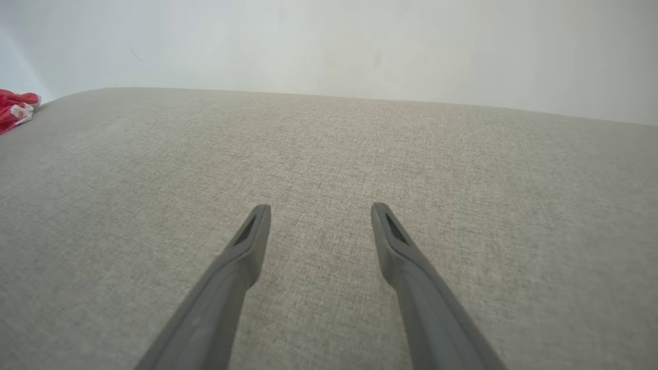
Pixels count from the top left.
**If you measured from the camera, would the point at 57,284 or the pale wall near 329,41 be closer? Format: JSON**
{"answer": "point at 57,284"}

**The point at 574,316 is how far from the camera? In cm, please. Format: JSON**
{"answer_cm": 8.9}

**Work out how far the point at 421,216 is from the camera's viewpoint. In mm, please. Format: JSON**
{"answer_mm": 128}

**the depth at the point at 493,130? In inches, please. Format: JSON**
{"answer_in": 7.8}

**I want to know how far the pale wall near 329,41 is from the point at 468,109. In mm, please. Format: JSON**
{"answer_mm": 295}

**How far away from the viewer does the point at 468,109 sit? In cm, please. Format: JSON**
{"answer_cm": 23.5}

